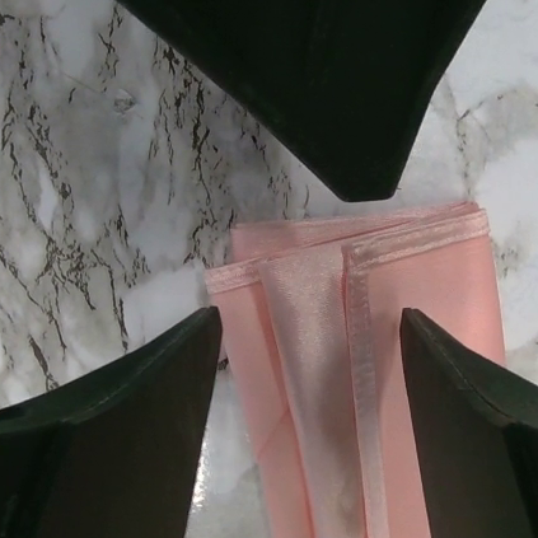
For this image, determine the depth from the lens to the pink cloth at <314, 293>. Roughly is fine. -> Close to 15 centimetres.
